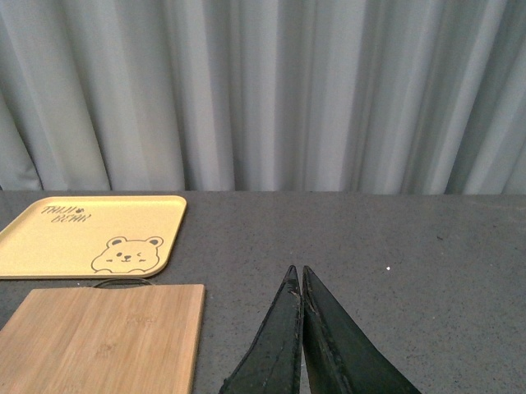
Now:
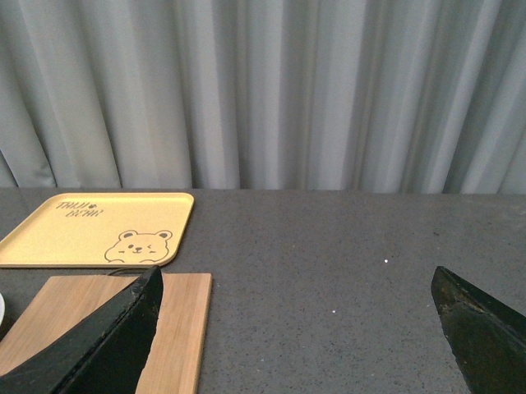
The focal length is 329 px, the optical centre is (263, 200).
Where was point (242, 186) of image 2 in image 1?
[236, 188]
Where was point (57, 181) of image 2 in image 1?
[43, 184]
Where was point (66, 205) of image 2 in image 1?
[52, 210]
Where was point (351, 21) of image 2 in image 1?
[350, 15]
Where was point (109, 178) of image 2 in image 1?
[98, 180]
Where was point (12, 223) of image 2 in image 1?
out of view
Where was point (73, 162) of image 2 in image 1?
[59, 165]
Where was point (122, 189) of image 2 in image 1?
[111, 191]
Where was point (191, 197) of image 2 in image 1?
[184, 200]
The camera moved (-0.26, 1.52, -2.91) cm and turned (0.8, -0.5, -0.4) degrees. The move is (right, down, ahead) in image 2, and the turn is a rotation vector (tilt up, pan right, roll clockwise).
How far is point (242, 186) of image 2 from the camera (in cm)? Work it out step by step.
In image 1: (236, 188)
Lens distortion: small
With the camera's turn undone = (236, 188) rotated by (-0.8, 0.5, 0.4) degrees = (239, 192)
Parallax in y = 192 - 186 = 6 px, too small to triangulate
Depth by eye ≈ 80.2 cm
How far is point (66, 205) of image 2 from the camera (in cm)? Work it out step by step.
In image 1: (52, 210)
Lens distortion: small
With the camera's turn undone = (52, 210) rotated by (-0.8, 0.5, 0.4) degrees = (56, 213)
Parallax in x = 56 - 66 = -10 px
Pixels from centre = 56 - 263 = -207 px
Depth = (focal length * move right - pixels from centre * move ahead) / parallax = (329 * (-0.26) - (-207) * (-2.91)) / (-10) = (-85.54 - 602.37) / (-10) = -687.91 / (-10) = 68.8 cm
